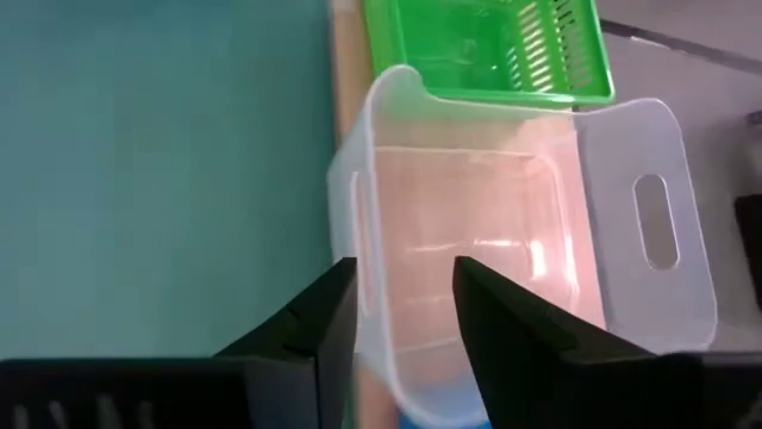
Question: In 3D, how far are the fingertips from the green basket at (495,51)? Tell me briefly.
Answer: The green basket at (495,51) is located 242 mm from the end effector's fingertips.

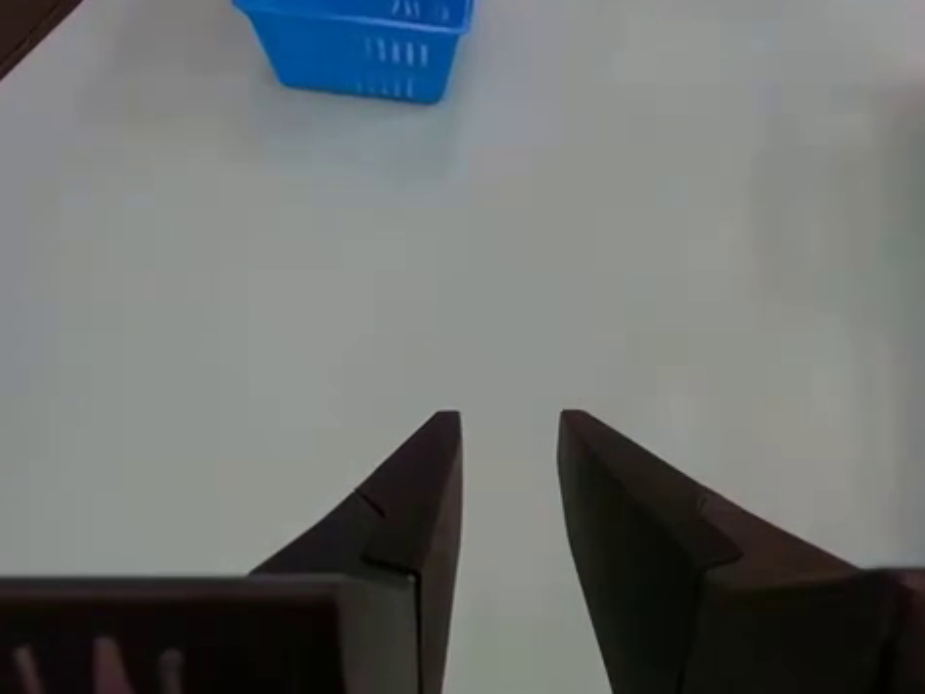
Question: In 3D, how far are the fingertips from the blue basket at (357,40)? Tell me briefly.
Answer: The blue basket at (357,40) is located 261 mm from the end effector's fingertips.

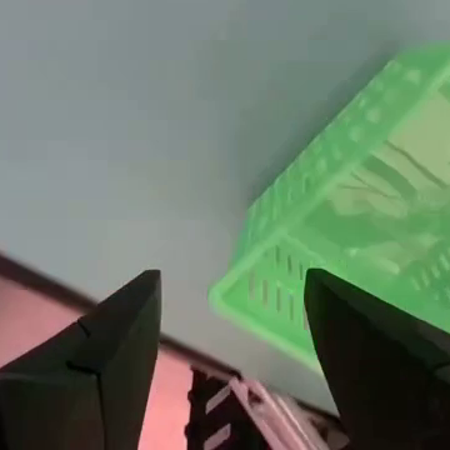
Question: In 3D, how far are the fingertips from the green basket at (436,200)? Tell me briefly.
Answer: The green basket at (436,200) is located 107 mm from the end effector's fingertips.

